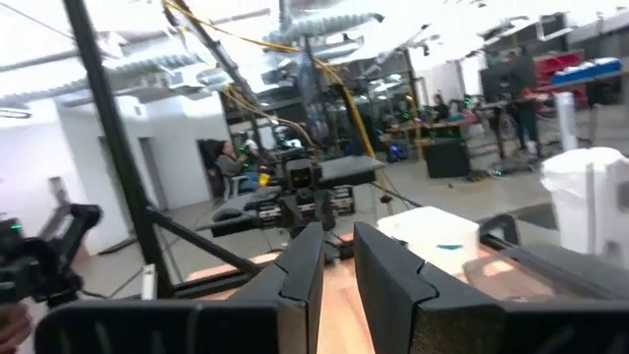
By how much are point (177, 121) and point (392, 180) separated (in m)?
3.707

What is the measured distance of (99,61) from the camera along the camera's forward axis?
67.3 cm

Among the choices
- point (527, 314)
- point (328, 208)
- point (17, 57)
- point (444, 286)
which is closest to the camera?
point (527, 314)

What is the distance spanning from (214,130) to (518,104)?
452.1cm

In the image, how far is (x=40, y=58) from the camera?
11.870ft

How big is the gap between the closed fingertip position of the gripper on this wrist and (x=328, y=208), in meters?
0.475

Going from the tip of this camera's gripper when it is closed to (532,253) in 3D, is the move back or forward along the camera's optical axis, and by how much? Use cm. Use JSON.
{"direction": "forward", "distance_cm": 35.3}

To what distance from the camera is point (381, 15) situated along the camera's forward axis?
4.530 metres

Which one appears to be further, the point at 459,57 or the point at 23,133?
the point at 459,57

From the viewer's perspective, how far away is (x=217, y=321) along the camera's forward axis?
35 mm

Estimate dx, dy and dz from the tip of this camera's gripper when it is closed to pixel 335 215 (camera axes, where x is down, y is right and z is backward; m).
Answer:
(0.052, 0.035, -0.499)

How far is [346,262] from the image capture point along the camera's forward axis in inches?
29.74

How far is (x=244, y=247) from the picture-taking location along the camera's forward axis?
1.225 metres

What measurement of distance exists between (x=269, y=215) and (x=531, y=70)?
4.469 meters

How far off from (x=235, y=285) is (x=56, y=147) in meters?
4.766

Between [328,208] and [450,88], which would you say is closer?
[328,208]

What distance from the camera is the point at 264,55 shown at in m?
5.004

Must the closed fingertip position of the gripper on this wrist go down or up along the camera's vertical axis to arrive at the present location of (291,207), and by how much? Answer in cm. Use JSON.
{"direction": "down", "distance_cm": 3.3}

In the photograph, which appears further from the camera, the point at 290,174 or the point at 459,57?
the point at 459,57

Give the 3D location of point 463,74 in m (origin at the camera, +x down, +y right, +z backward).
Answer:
(-1.644, 2.389, -4.989)

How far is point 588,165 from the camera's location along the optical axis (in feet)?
6.057

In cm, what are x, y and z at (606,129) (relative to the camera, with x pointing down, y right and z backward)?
(-68.9, 412.3, -440.7)

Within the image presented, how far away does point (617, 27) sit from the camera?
445.2 centimetres

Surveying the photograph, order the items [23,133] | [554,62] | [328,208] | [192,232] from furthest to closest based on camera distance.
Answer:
1. [554,62]
2. [23,133]
3. [192,232]
4. [328,208]

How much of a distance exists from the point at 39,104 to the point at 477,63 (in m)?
6.238

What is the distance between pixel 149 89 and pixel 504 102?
5.311 meters

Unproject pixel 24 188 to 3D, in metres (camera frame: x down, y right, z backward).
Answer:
(0.123, -3.677, -4.036)
